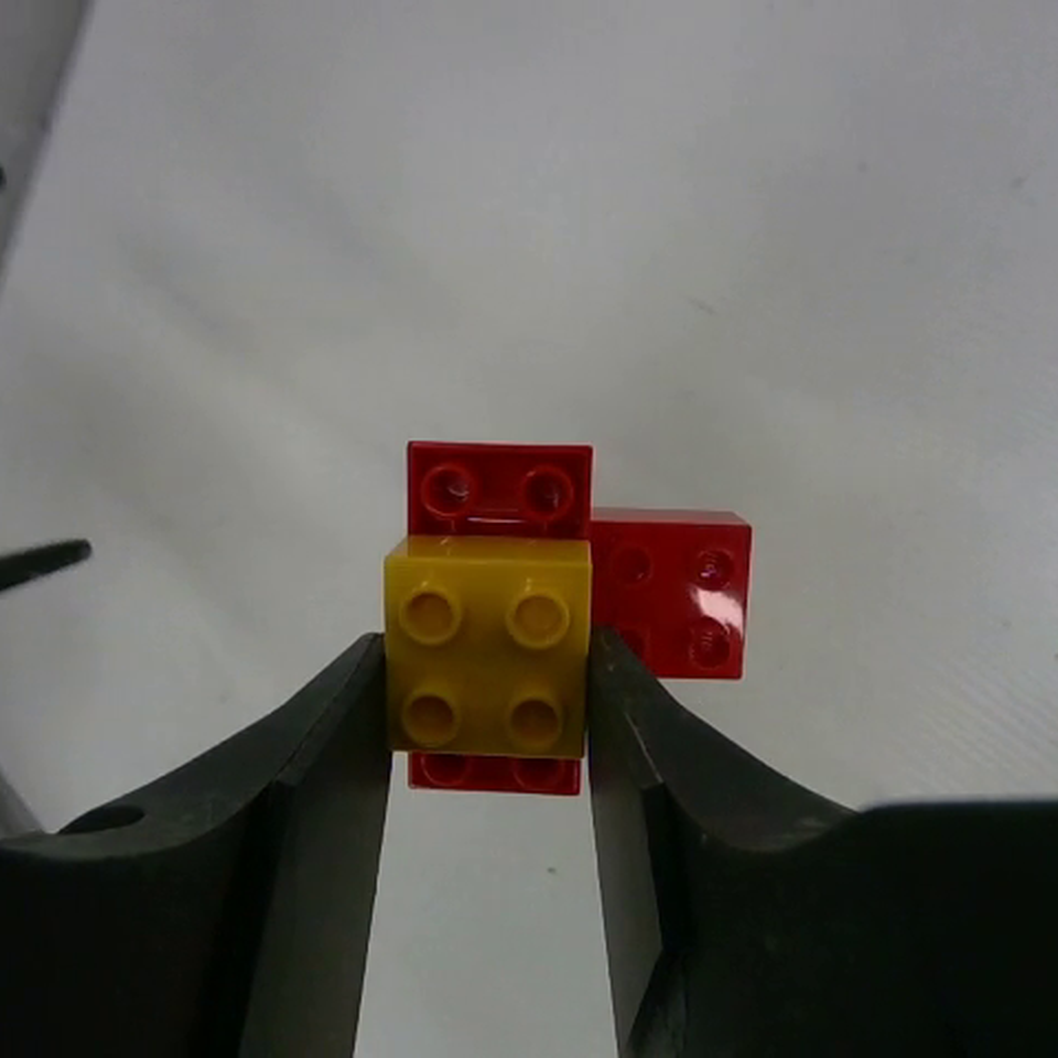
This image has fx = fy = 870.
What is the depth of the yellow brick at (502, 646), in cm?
13.1
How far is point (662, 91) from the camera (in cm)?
31.0
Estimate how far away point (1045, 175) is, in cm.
25.2
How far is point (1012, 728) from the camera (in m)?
0.26
